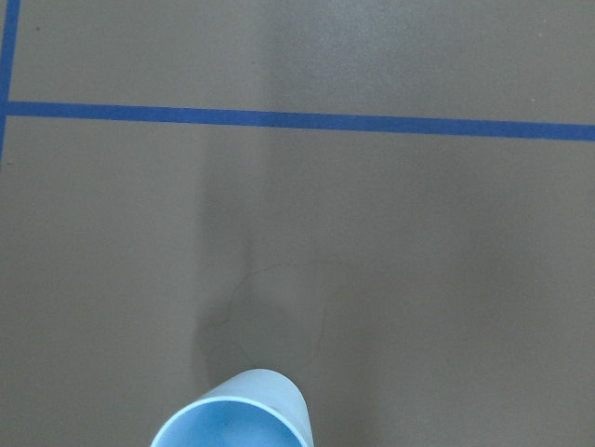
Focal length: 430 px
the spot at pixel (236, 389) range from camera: 20.4 cm.
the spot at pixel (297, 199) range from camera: 27.5 cm.
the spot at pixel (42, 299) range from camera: 28.5 cm.
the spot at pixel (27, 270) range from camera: 28.7 cm.
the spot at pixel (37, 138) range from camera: 29.2 cm.
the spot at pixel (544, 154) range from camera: 26.5 cm.
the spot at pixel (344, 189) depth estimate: 27.3 cm.
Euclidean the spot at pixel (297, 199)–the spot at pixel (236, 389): 12.2 cm.
